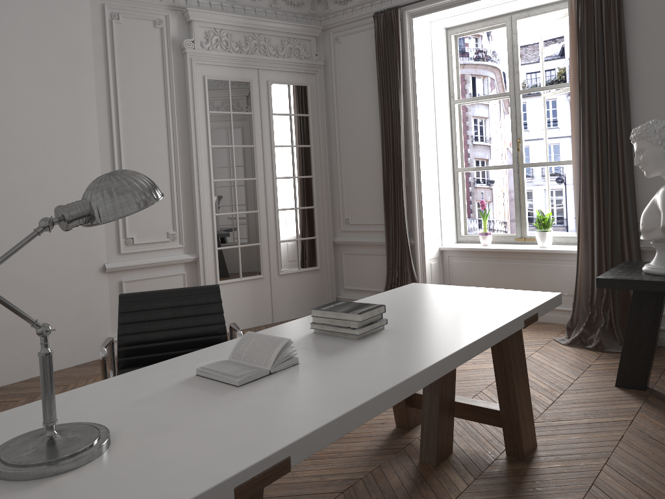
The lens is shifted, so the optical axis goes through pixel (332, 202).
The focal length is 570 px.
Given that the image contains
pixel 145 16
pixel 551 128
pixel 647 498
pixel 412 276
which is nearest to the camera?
pixel 647 498

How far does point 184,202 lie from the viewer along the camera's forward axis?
18.0 ft

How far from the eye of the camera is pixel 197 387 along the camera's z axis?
72.5 inches

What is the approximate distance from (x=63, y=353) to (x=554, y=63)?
725 centimetres

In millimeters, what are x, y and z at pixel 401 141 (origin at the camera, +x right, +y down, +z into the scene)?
(689, -607, 5720)

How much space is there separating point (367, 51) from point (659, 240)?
11.8ft

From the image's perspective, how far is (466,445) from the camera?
296 cm

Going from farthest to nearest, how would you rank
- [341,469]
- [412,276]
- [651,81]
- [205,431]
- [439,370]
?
[412,276] → [651,81] → [341,469] → [439,370] → [205,431]

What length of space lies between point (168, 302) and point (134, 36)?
3.34 m

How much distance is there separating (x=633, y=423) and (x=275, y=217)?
149 inches

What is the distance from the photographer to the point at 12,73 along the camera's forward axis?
4.49m

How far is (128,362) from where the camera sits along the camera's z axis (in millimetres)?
2652

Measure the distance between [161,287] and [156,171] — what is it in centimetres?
107

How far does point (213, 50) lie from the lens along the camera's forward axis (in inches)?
221

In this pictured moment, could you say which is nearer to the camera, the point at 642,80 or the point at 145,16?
the point at 642,80

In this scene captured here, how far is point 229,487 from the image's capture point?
124 cm

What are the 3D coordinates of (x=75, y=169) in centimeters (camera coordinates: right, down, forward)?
(-218, -28, 486)

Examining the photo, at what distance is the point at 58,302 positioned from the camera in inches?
186

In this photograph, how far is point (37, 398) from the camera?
405 cm

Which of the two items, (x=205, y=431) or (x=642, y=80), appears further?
(x=642, y=80)

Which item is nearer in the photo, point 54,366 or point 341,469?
point 341,469

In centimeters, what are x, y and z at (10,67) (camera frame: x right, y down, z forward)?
(-251, -105, 448)

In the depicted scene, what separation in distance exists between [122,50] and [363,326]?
3938 millimetres
